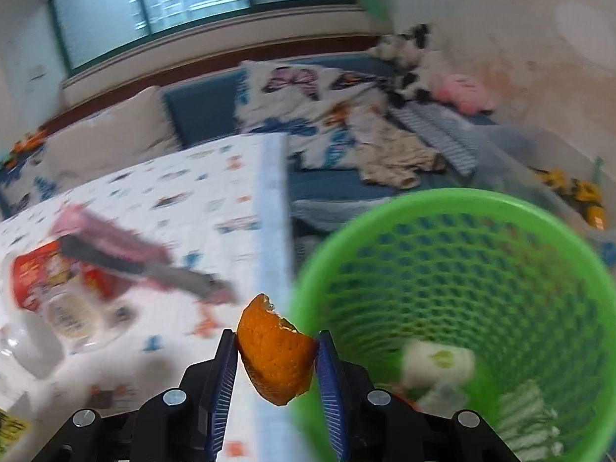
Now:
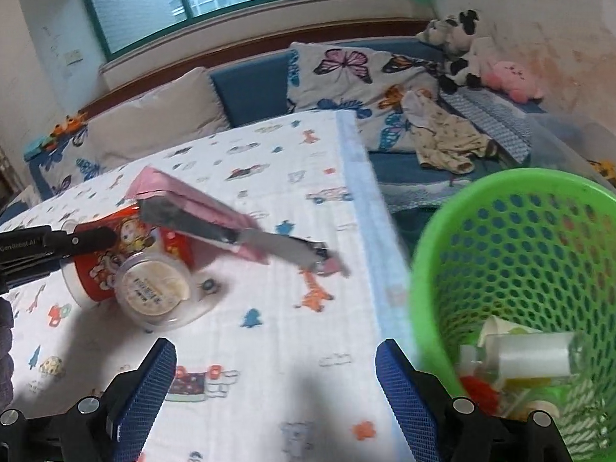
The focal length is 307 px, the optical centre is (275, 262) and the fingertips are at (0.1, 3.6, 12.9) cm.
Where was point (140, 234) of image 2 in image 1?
[65, 267]
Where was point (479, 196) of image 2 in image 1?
[380, 221]
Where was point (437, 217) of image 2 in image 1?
[326, 247]
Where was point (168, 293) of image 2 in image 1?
[86, 320]
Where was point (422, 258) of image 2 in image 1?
[308, 287]
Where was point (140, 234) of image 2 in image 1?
[64, 267]
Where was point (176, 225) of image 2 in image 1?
[91, 260]
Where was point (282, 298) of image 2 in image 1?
[178, 325]
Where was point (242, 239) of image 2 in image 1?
[147, 272]
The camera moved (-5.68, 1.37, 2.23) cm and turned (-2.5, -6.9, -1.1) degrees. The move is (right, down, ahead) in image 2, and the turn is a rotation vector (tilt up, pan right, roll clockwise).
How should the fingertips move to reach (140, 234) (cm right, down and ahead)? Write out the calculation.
Match in image 1: (65, 267)
Lens distortion: too large to triangulate
Estimated depth ~ 23.9 cm
Right of the camera ~ -11.3 cm
Down from the camera ~ -2.3 cm
From the fingertips = (right, down, depth) - fingertips = (-11.3, -2.3, 23.9) - (0.1, 3.6, 12.9) = (-11.4, -5.9, 11.0) cm
Between the fingers? no
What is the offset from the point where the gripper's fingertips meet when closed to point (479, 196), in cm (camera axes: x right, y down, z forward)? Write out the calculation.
Match in image 1: (380, 221)
Lens distortion: too large to triangulate
Estimated depth ~ 21.4 cm
Right of the camera ~ 17.4 cm
Down from the camera ~ -5.6 cm
From the fingertips = (right, down, depth) - fingertips = (17.4, -5.6, 21.4) - (0.1, 3.6, 12.9) = (17.3, -9.2, 8.5) cm
Between the fingers? no
